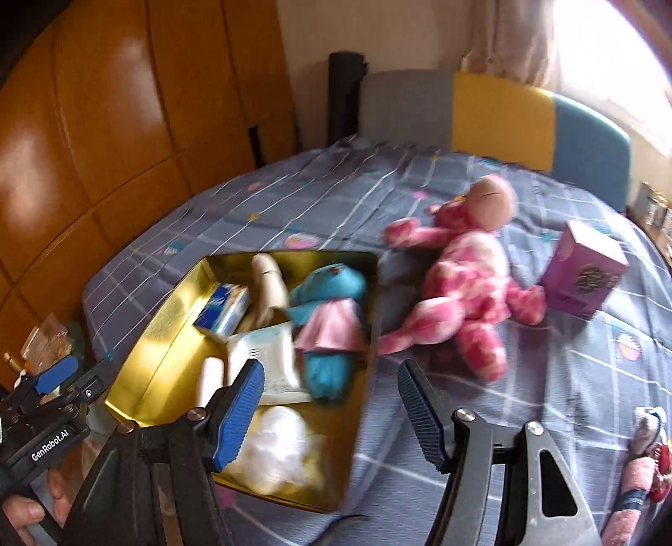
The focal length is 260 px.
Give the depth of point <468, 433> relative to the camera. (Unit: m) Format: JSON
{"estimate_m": 0.063}
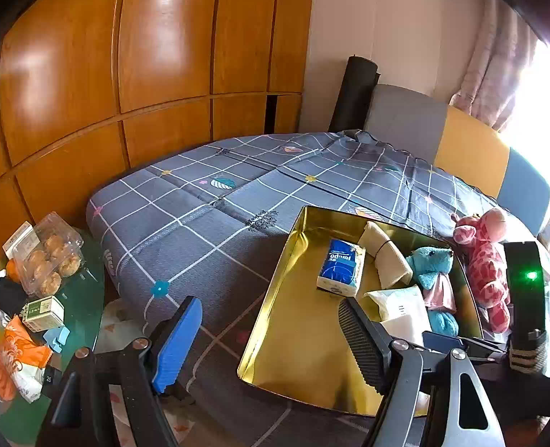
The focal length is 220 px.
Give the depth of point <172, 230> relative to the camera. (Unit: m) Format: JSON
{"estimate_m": 0.344}
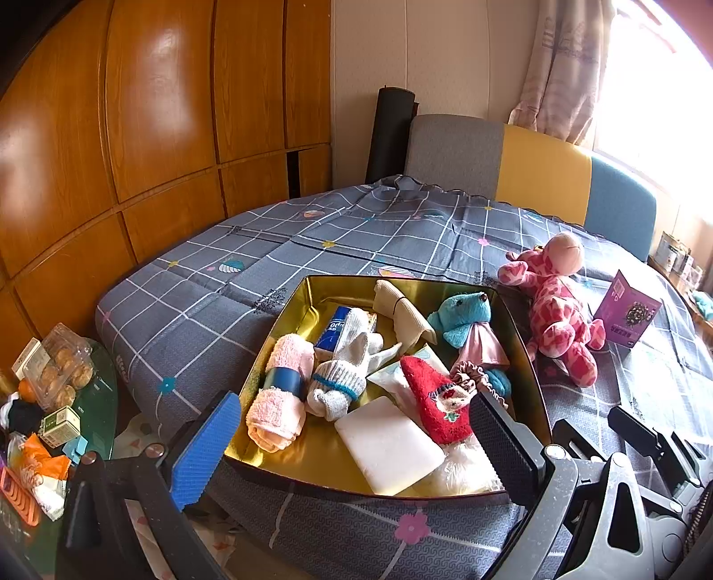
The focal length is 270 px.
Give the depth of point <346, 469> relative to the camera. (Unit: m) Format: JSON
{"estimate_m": 0.216}
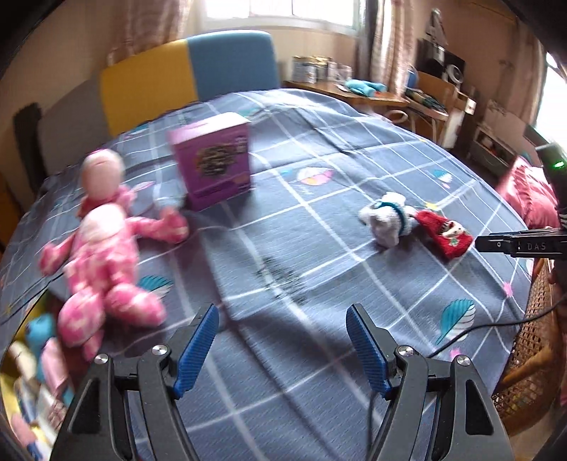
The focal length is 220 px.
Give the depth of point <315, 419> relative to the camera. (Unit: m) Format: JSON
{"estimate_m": 0.140}
